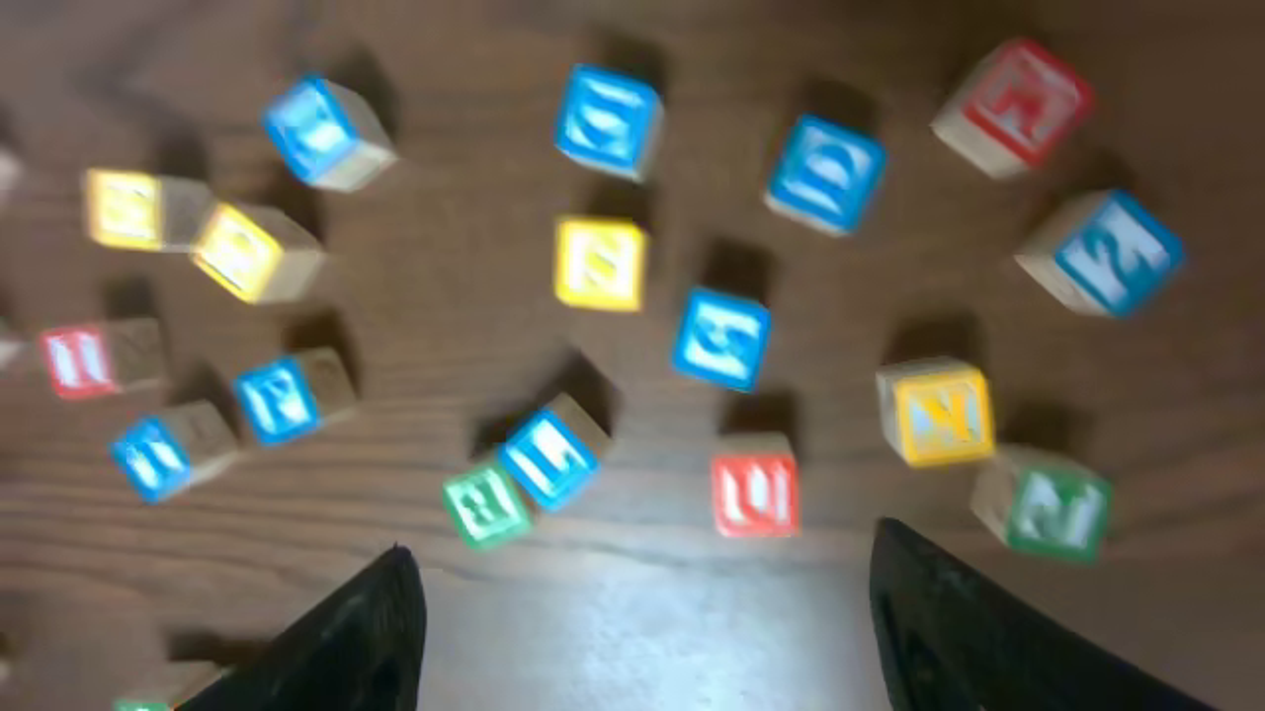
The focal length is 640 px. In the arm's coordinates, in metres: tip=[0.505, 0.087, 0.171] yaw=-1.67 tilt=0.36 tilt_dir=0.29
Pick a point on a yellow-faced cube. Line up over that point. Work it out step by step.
Yellow-faced cube: pixel (599, 277)
Going straight down, the gripper lands at: (689, 397)
Offset right in the image ≈ -0.031 m
Offset up in the image ≈ 0.049 m
Image right, in the arm's axes = (cos(yaw), sin(yaw)) = (cos(-1.67), sin(-1.67)) = (-0.099, -0.995)
Image up, in the arm's axes = (-sin(yaw), cos(yaw)) = (0.995, -0.099)
Move = offset right × image right + offset up × image up = -0.031 × (-0.099, -0.995) + 0.049 × (0.995, -0.099) = (0.052, 0.026) m
Target = tip + move = (0.505, 0.087) + (0.052, 0.026) = (0.557, 0.113) m
Distance to move = √(0.052² + 0.026²) = 0.058 m
Lined up before moving (within 0.02 m)? 0.058 ≥ 0.02, so no
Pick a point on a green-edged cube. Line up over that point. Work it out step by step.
Green-edged cube: pixel (485, 504)
Going straight down, the gripper lands at: (689, 397)
Offset right in the image ≈ -0.078 m
Offset up in the image ≈ -0.041 m
Image right, in the arm's axes = (cos(yaw), sin(yaw)) = (cos(-1.67), sin(-1.67)) = (-0.099, -0.995)
Image up, in the arm's axes = (-sin(yaw), cos(yaw)) = (0.995, -0.099)
Move = offset right × image right + offset up × image up = -0.078 × (-0.099, -0.995) + (-0.041) × (0.995, -0.099) = (-0.033, 0.082) m
Target = tip + move = (0.505, 0.087) + (-0.033, 0.082) = (0.472, 0.169) m
Distance to move = √((-0.033)² + 0.082²) = 0.088 m
Lined up before moving (within 0.02 m)? 0.088 ≥ 0.02, so no
